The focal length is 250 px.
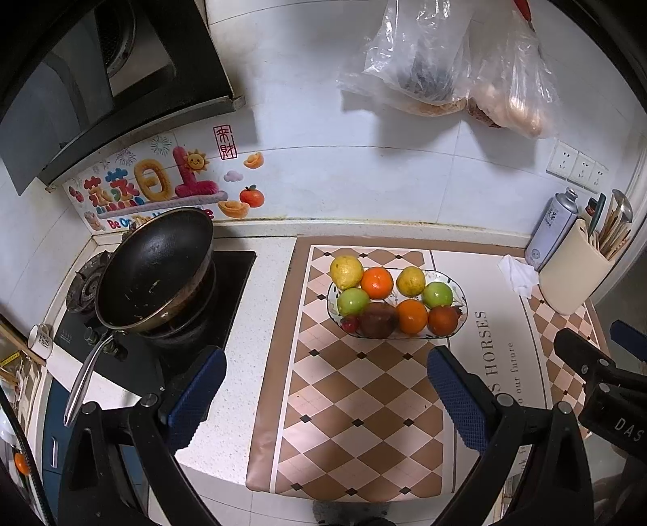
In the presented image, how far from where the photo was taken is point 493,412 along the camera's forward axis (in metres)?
0.059

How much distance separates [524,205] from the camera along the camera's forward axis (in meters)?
0.458

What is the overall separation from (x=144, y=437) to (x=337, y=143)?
1.616 ft

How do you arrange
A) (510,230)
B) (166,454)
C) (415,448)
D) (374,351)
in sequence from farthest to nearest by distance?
(510,230)
(374,351)
(415,448)
(166,454)

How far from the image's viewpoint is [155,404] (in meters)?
0.063

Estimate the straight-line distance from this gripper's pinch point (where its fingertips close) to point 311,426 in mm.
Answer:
291

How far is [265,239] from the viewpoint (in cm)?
61.5

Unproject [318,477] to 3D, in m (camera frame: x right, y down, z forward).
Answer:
(-0.011, 0.306, 0.281)

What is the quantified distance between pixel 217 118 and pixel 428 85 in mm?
387

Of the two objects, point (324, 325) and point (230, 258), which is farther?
point (230, 258)

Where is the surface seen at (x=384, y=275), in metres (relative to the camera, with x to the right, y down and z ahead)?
(0.110, 0.002, 0.451)

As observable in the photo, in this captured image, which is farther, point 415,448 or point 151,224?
point 151,224

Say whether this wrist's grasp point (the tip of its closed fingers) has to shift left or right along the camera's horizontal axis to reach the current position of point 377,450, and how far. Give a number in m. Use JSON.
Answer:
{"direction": "right", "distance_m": 0.079}

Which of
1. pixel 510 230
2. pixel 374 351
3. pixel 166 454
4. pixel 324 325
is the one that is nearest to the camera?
pixel 166 454

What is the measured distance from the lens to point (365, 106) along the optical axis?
0.362 meters

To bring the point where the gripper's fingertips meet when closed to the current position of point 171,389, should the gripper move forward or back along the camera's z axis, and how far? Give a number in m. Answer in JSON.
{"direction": "back", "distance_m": 0.058}

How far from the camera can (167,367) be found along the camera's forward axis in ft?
1.298

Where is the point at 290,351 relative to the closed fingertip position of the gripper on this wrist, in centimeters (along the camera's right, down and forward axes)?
(-6.1, 10.2, 29.3)

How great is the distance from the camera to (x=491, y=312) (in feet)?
1.445

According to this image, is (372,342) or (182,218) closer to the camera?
(372,342)

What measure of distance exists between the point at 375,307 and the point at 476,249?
374 mm

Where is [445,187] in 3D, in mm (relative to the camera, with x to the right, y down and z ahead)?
(261, -190, 474)

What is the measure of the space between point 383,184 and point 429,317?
0.941 ft

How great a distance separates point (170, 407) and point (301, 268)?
19.17 inches

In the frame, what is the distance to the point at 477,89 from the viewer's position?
10.01 inches

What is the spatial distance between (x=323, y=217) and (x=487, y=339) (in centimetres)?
45.6

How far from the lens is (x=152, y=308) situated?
42.3 centimetres
